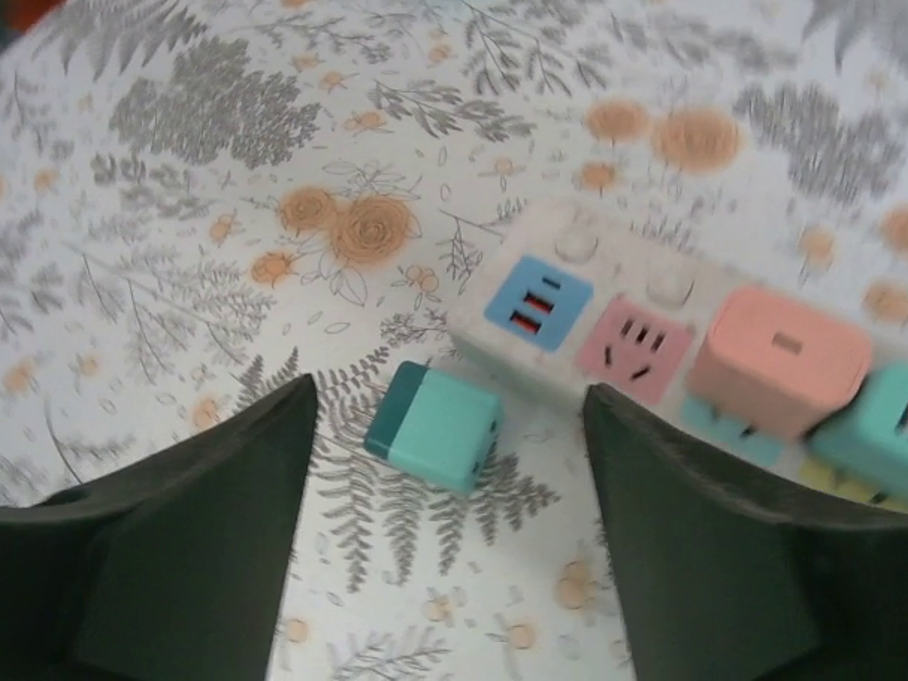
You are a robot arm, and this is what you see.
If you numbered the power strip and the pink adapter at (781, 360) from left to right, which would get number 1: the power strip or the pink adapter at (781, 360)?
the power strip

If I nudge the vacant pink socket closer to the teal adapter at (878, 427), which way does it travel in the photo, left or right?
right

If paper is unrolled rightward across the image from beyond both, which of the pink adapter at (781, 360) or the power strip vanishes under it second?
the pink adapter

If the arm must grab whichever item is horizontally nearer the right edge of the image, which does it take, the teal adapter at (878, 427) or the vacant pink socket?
the teal adapter

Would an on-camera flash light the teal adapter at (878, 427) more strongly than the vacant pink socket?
yes

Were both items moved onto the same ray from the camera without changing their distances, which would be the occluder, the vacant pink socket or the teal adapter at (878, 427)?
the teal adapter

